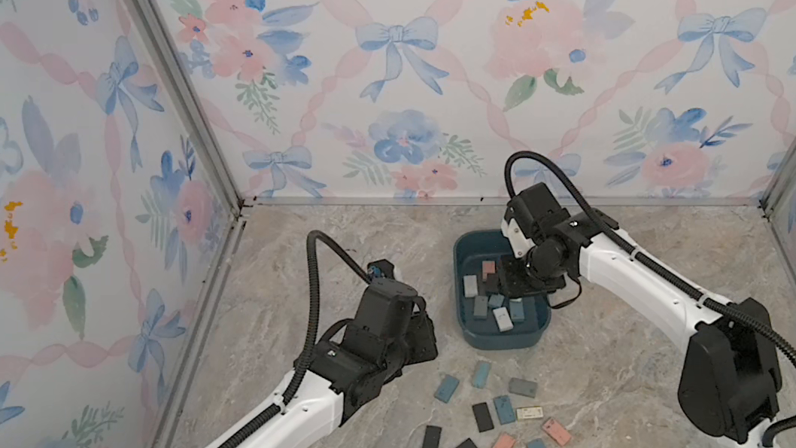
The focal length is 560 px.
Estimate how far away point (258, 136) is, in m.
1.13
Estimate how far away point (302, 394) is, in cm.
54.5
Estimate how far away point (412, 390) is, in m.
0.95
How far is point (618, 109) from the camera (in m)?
1.09
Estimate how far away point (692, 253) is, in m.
1.15
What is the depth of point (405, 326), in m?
0.67
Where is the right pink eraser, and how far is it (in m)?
(550, 425), 0.904 m
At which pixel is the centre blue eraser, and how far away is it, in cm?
(505, 411), 92.2 cm
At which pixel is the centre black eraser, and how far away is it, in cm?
(481, 413), 92.2 cm
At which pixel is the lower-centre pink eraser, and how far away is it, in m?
(503, 445), 0.887 m
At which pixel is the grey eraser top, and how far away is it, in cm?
(521, 387), 95.5 cm
